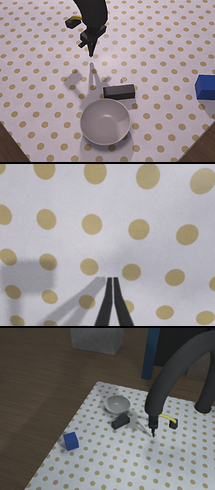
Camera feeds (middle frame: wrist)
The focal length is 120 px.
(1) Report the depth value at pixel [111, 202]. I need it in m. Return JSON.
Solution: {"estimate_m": 0.117}
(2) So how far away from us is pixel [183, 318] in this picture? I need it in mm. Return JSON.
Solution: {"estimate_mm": 148}
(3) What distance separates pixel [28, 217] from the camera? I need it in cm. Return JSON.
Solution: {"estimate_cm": 12.7}
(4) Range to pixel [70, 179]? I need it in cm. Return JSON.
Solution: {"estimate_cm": 11.4}
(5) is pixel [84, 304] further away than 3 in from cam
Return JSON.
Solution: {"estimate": true}
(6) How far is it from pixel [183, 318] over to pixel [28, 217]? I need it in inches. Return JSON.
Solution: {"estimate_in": 8.6}
